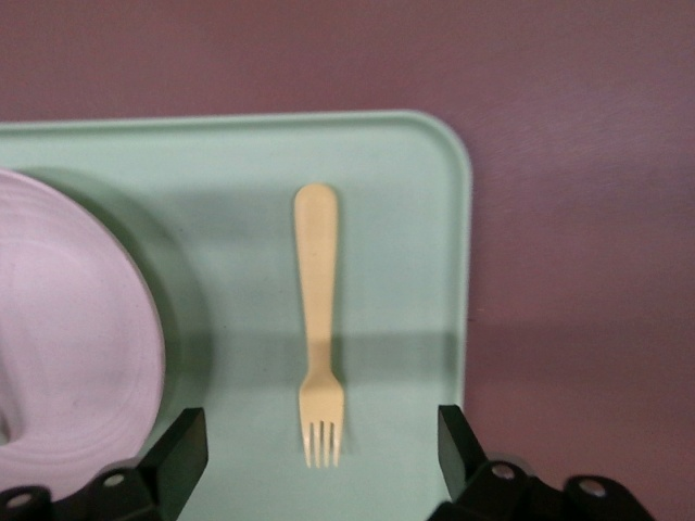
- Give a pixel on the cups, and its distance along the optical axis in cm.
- Not in this picture.
- Find a green tray and give the pixel.
- (414, 216)
